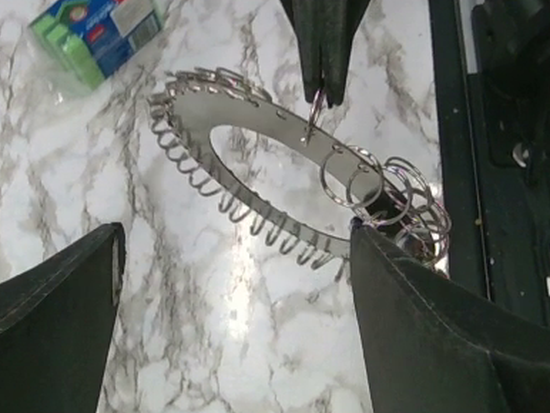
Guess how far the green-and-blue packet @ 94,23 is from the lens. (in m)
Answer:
Approximately 0.556m.
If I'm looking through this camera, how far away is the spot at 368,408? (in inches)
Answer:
Estimated at 19.0in.
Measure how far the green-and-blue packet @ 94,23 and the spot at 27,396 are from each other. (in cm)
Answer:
Roughly 53.5cm in a straight line.
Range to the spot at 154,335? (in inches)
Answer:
About 20.2in.
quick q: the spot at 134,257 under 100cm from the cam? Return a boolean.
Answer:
true
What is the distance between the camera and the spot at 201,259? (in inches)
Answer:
It's roughly 21.1in from the lens.
